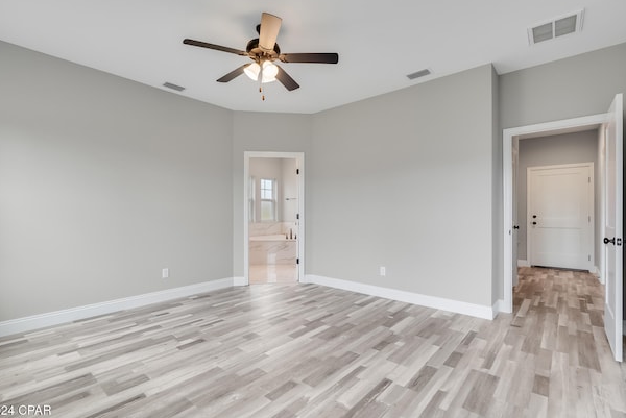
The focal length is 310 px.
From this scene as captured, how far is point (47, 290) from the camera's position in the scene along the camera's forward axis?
325 cm

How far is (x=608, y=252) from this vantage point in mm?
3029

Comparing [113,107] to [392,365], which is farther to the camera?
[113,107]

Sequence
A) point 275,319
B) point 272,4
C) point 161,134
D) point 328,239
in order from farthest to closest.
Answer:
point 328,239
point 161,134
point 275,319
point 272,4

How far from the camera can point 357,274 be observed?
475 centimetres

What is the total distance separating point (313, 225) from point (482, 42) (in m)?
3.42

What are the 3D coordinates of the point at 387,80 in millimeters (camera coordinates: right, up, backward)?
(964, 1663, -3989)

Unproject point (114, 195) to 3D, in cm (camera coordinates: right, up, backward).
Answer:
(-244, 17, -374)

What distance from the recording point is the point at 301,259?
527cm

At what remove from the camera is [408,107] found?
13.8ft

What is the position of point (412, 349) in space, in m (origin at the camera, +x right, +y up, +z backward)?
(0.89, -1.26, -2.76)

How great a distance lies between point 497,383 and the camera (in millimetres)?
2237

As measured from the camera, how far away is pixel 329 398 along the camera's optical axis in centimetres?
206

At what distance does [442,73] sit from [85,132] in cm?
428

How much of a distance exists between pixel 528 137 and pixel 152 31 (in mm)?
7072

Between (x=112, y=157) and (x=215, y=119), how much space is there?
164cm

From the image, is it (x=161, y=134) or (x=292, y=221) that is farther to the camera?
(x=292, y=221)

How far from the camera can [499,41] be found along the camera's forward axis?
3036 millimetres

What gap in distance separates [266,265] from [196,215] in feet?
9.41

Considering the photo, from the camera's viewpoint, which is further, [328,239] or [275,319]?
[328,239]

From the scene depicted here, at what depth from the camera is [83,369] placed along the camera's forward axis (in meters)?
2.41

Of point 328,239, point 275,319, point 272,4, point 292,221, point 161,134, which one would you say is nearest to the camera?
point 272,4

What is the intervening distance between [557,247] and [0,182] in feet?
29.5
